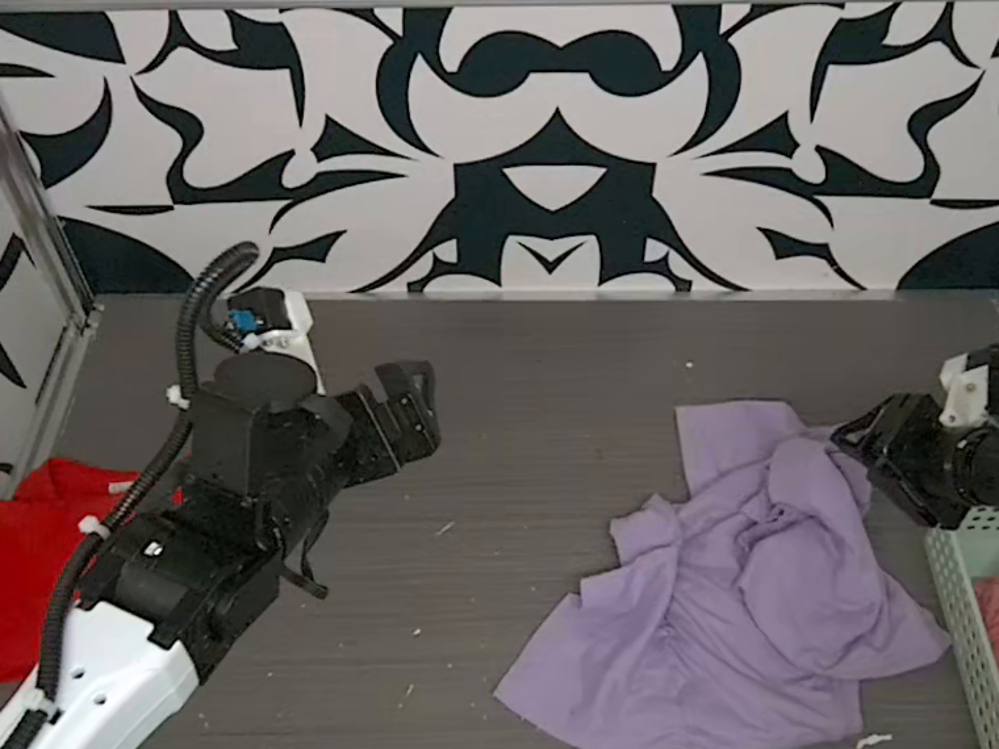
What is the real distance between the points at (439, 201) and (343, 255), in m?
0.152
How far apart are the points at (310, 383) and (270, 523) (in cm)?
8.6
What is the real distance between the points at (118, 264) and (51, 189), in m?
0.123
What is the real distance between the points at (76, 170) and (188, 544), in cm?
76.9
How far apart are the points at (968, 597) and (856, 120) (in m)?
0.532
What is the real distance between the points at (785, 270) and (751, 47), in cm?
31.9
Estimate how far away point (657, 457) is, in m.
1.083
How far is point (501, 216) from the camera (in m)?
1.180
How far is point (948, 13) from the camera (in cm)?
100.4
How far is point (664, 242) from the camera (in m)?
1.234
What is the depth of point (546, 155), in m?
1.113
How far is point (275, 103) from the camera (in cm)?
107.8
